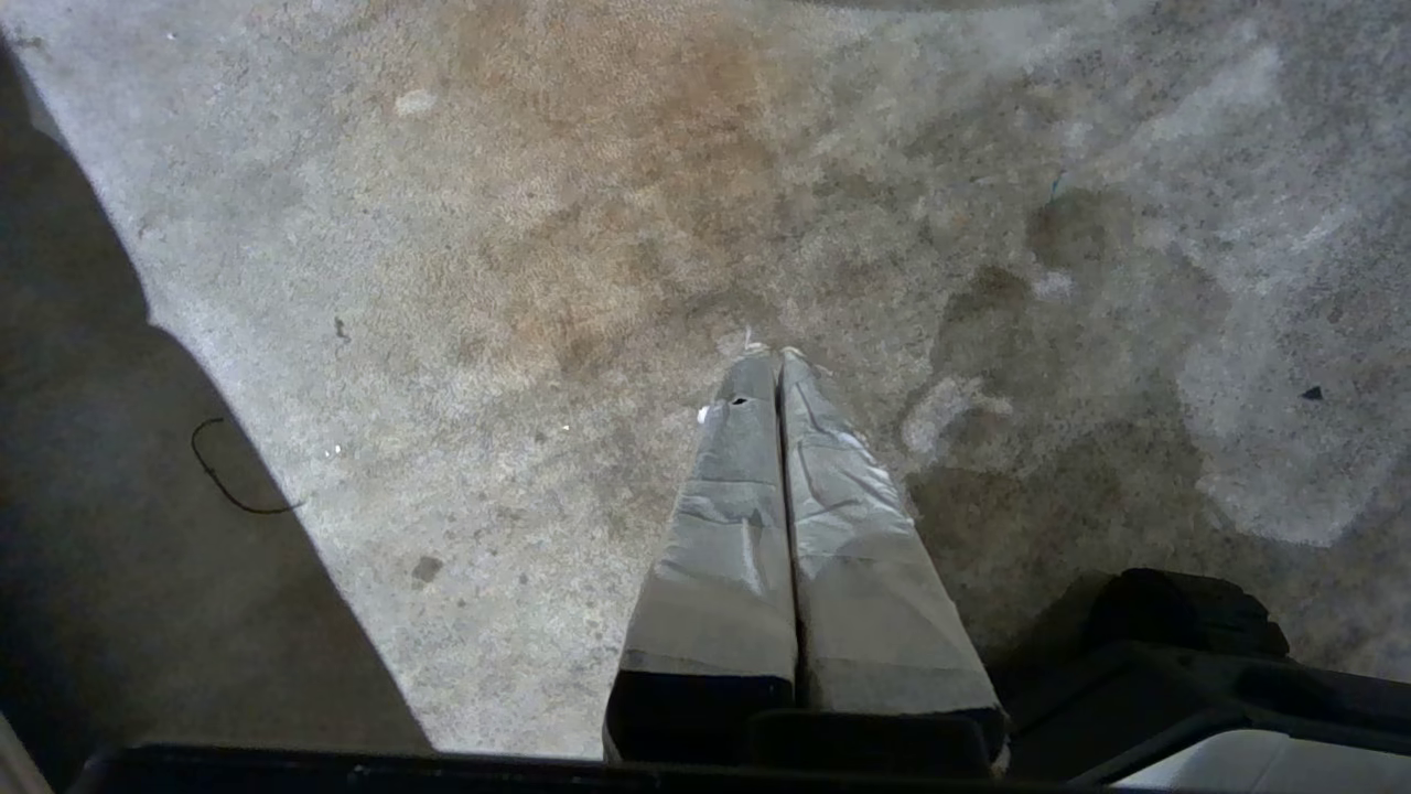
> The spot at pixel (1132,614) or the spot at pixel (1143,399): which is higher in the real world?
The spot at pixel (1132,614)
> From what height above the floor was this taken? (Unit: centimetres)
52.4 cm
